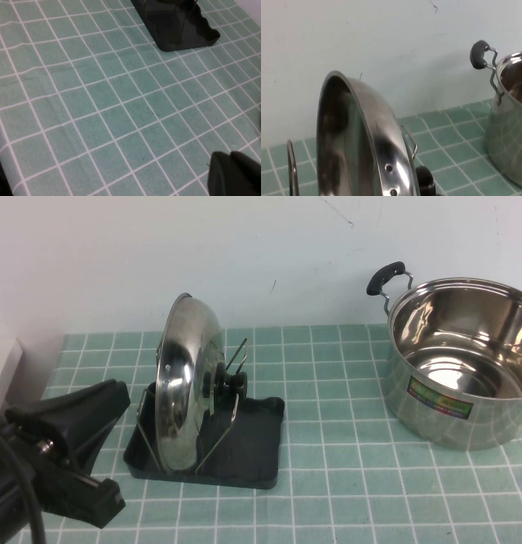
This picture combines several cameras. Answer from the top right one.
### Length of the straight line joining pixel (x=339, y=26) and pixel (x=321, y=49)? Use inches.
Approximately 1.6 in

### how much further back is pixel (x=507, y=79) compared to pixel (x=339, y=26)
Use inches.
Approximately 3.2 in

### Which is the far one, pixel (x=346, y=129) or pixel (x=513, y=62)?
Pixel (x=513, y=62)

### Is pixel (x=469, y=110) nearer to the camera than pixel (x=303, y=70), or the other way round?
Pixel (x=303, y=70)

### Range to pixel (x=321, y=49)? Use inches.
Approximately 20.6 in

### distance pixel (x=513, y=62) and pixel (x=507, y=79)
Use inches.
Approximately 1.2 in

